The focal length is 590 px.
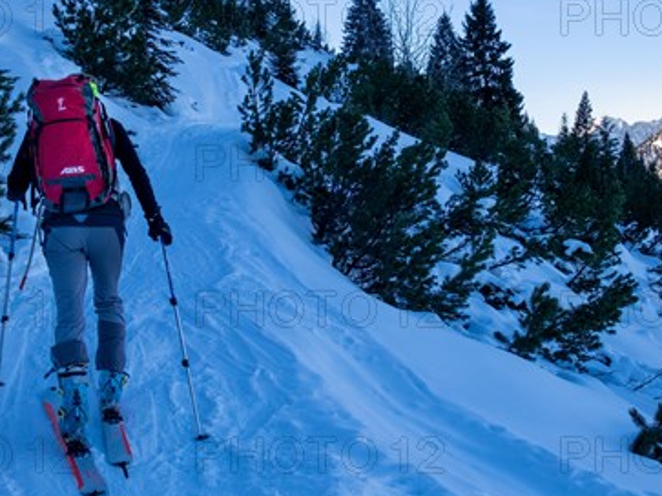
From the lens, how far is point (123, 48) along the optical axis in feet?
47.2

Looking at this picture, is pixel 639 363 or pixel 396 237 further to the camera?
pixel 639 363

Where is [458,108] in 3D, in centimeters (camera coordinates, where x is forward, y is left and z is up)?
(2490, -556, 608)

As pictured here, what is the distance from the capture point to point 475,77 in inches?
1398

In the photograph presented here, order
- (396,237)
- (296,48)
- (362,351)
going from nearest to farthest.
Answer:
(362,351), (396,237), (296,48)

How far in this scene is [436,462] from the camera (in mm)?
4056

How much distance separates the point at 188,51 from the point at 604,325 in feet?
64.2

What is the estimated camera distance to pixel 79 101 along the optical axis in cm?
365

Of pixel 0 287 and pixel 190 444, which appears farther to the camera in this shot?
pixel 0 287

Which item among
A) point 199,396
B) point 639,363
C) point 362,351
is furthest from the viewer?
point 639,363

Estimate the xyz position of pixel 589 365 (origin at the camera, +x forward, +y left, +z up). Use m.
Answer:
(10.22, -4.58, -2.07)

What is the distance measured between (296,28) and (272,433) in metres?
41.8

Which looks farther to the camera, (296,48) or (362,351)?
(296,48)

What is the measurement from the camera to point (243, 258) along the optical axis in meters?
7.60

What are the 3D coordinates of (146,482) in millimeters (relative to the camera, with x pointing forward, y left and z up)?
(3459, 1019, -1301)

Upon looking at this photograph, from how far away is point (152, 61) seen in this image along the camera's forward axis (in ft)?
50.3

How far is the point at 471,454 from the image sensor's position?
4441 mm

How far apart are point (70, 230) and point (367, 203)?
231 inches

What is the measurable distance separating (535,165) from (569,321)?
9518 mm

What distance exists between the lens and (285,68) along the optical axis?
1137 inches

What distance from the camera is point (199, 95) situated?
66.1ft

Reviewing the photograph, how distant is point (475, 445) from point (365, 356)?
1.64m

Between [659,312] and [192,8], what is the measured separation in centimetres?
2350
